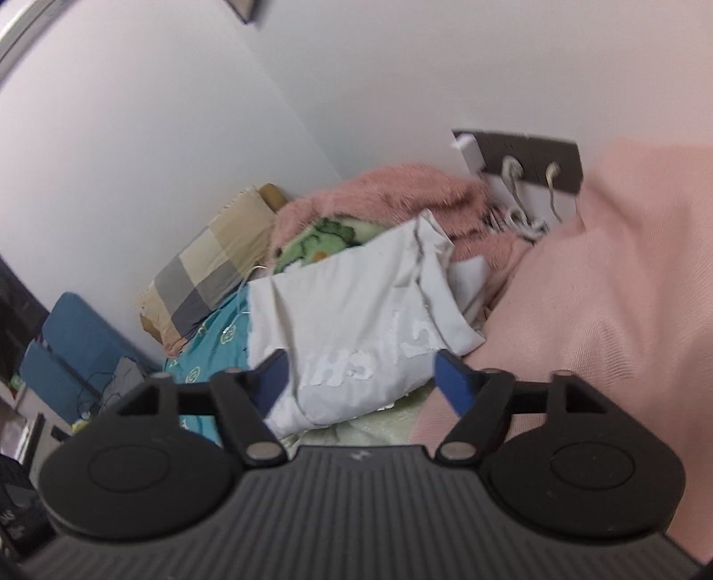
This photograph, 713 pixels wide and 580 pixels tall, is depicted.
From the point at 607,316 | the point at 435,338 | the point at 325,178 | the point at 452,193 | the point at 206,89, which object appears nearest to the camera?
the point at 607,316

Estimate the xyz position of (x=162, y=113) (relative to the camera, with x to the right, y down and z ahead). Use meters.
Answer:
(-0.829, -0.683, 1.067)

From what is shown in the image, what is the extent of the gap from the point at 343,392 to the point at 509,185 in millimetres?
396

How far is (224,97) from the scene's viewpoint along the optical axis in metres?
1.150

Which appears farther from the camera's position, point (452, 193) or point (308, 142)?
point (308, 142)

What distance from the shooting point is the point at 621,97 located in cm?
21.5

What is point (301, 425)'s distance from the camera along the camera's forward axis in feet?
0.982

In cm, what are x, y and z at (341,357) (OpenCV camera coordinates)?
(-1.9, 7.0, 28.9)

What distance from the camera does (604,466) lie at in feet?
0.139

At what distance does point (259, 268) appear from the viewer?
115.2 cm

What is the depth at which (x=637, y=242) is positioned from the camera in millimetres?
150

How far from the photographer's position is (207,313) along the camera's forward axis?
3.623 feet

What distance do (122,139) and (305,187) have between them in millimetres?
869

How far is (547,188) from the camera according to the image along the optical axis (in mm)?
412

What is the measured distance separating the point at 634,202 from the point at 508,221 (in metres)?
0.341

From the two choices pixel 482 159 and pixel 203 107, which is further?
pixel 203 107

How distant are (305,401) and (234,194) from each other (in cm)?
123.1

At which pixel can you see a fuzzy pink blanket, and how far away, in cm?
(392, 196), 48.7 cm
